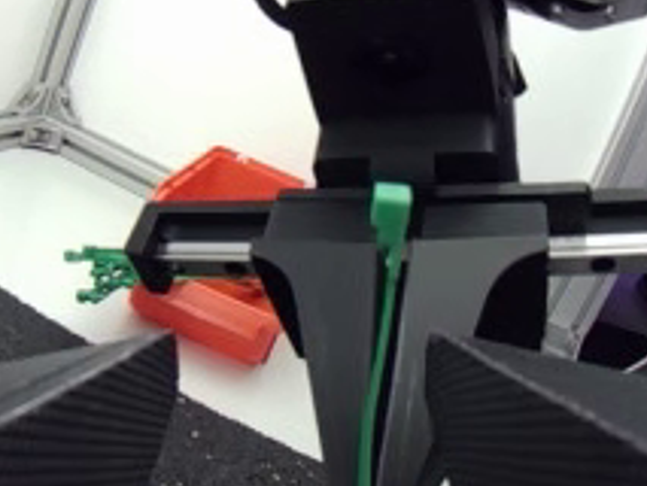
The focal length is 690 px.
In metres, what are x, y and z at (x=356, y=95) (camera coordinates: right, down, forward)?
(0.008, -0.036, 0.164)

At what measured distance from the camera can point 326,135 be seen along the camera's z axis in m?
0.173

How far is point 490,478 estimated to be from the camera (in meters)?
0.070

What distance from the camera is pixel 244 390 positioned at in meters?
0.568

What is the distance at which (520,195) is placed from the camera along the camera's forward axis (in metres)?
0.164

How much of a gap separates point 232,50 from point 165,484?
1.897ft

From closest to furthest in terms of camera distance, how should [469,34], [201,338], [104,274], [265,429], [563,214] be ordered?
[469,34]
[563,214]
[104,274]
[265,429]
[201,338]

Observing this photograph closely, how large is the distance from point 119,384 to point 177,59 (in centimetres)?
83.2

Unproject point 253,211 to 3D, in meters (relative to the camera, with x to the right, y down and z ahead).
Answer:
(-0.019, -0.009, 0.190)

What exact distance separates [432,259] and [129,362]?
8.9 centimetres

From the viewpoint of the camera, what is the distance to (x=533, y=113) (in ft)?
2.567

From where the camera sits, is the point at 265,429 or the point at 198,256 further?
the point at 265,429

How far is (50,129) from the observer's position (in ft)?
2.809

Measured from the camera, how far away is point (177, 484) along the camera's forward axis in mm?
417

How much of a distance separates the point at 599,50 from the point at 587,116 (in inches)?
3.20

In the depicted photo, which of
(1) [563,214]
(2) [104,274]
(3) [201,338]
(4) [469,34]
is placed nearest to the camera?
(4) [469,34]

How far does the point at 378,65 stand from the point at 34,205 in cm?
65.0

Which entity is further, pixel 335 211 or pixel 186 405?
pixel 186 405

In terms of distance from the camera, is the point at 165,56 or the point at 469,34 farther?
the point at 165,56

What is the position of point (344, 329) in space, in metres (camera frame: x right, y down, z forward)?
(0.005, 0.019, 0.150)

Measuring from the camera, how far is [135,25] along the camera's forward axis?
0.847 meters

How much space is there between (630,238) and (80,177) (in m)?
0.784

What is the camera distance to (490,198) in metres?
0.166
